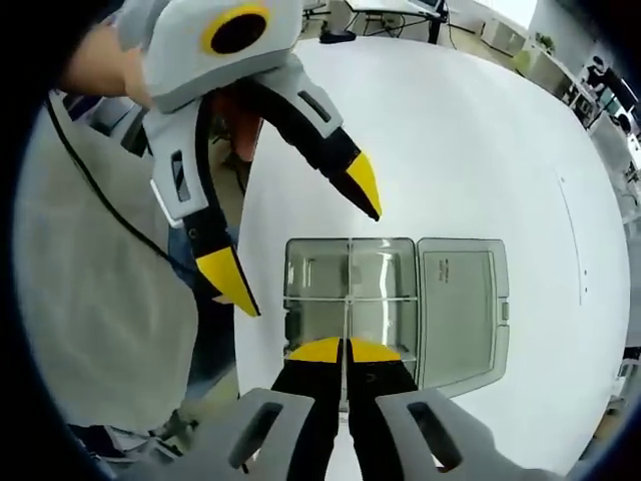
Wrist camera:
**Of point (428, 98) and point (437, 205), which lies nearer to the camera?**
Point (437, 205)

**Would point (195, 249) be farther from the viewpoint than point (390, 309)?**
No

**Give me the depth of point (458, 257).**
~19.6 cm

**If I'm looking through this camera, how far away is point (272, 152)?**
~27.4 cm

